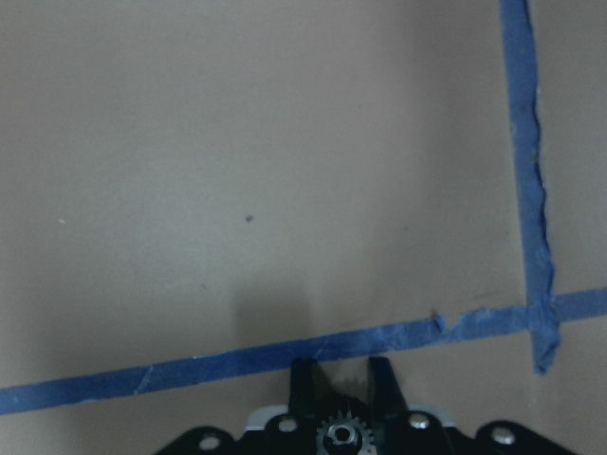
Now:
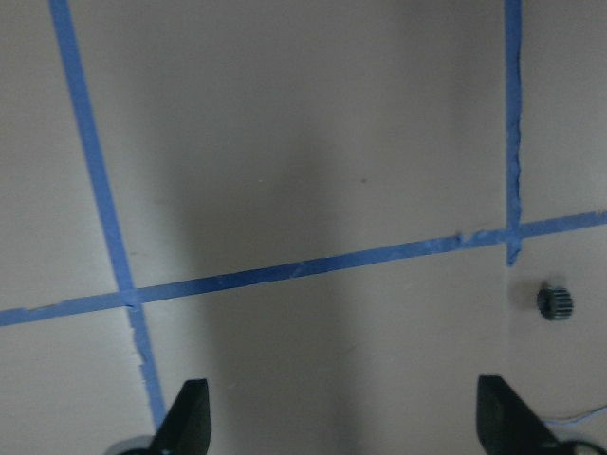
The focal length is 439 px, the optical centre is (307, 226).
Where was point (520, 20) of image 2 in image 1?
out of view
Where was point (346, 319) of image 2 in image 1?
out of view
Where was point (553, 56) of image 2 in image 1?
out of view
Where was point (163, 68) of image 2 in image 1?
out of view
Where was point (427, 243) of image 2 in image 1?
[378, 332]
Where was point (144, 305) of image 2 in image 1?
out of view
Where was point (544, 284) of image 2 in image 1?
out of view
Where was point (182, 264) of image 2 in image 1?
out of view
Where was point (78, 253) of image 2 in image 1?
out of view
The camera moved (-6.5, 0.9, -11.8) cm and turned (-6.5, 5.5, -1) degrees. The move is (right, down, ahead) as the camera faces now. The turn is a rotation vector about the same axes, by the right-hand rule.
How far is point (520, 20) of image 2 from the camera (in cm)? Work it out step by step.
In image 1: out of view, so can't triangulate
Estimated depth ≈ 24.3 cm
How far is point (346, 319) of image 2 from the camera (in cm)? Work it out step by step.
In image 1: out of view, so can't triangulate
Estimated depth ≈ 27.9 cm
